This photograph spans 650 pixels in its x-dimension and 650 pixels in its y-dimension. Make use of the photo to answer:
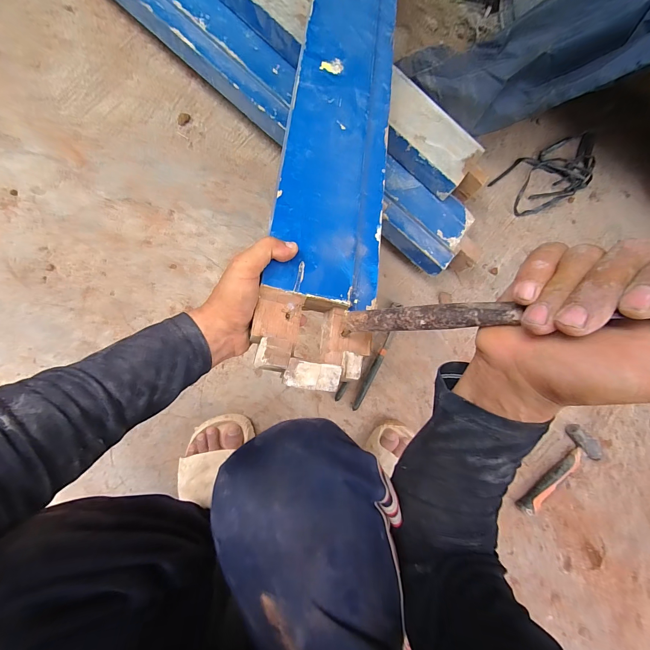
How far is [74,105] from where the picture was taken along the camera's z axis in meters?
0.587

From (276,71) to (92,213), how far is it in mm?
426

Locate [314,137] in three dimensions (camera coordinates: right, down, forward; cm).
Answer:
(-1.3, -23.1, 38.9)

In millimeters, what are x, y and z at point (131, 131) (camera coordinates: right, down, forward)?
(-369, -369, 602)

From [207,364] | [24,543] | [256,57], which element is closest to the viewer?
[24,543]

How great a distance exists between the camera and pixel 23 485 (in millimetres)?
215

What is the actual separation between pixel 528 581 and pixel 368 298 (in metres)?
0.743

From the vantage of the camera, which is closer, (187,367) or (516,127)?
(187,367)

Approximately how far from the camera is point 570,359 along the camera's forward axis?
181 millimetres

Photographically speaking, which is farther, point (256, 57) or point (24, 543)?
point (256, 57)

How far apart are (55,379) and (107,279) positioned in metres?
0.416

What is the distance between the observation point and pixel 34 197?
22.84 inches

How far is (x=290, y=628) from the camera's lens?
0.222 meters

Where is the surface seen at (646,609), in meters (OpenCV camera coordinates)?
(0.709, 0.628, 0.696)

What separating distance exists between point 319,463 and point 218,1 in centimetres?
76.1

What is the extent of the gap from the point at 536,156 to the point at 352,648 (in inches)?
33.46

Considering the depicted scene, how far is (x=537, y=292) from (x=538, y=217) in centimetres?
61.4

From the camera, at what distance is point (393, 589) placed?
267 mm

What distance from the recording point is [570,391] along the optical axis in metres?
0.181

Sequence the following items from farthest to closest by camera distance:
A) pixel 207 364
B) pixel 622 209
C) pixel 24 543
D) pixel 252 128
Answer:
pixel 622 209 → pixel 252 128 → pixel 207 364 → pixel 24 543

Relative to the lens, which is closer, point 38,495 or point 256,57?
point 38,495

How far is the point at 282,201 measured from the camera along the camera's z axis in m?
0.353

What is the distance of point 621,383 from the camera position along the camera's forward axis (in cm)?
16.6
